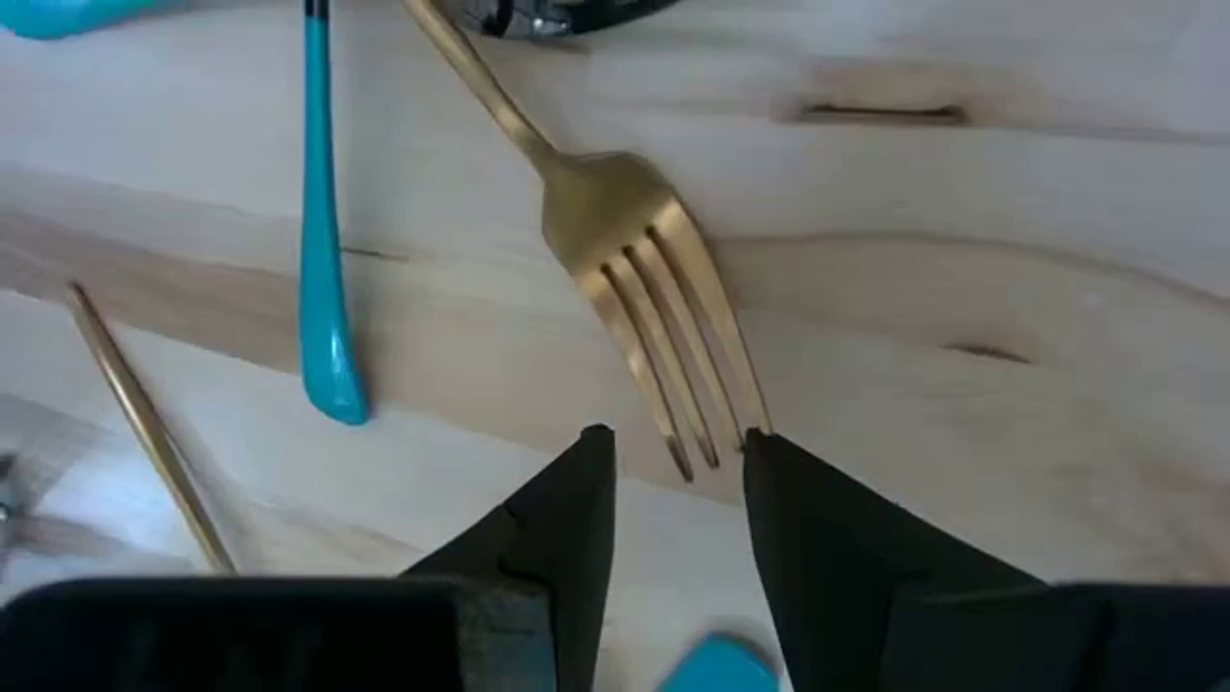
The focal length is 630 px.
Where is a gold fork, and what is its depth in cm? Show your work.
Position in the image: (621, 233)
Edge pixels: (547, 242), (660, 175)
Span in pixels = sqrt((660 - 547)^2 + (242 - 175)^2) = 131 px
Real span ≈ 2.6 cm
Depth = focal length * real span / span in pixels = 630 * 2.6 / 131 = 12.5 cm
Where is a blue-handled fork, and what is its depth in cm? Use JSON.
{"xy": [327, 354], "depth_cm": 15.4}
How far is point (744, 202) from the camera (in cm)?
11.1
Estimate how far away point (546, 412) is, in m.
0.144
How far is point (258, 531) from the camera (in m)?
0.207
